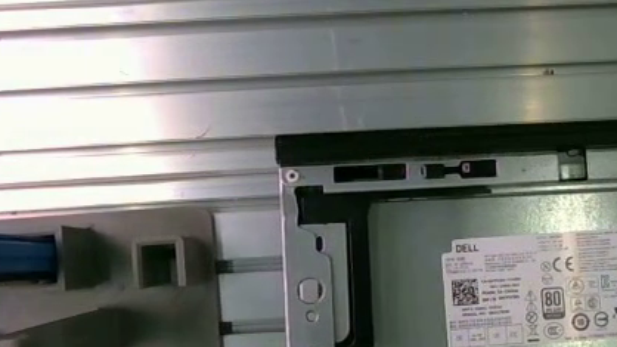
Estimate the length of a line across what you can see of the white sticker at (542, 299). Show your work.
Real span ≈ 4.1 cm
Endpoints: (538, 235), (546, 342)
Span in the image = √((546 − 538)² + (342 − 235)²) = 107 px
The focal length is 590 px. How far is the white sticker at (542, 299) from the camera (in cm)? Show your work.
Distance from the camera = focal length × real span ÷ span in the image = 590 × 4.1 ÷ 107 = 22.6 cm
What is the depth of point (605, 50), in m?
0.391
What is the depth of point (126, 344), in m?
0.372
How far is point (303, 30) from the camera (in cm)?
38.7
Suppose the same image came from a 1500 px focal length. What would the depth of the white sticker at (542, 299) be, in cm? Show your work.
Distance from the camera = focal length × real span ÷ span in the image = 1500 × 4.1 ÷ 107 = 57.5 cm
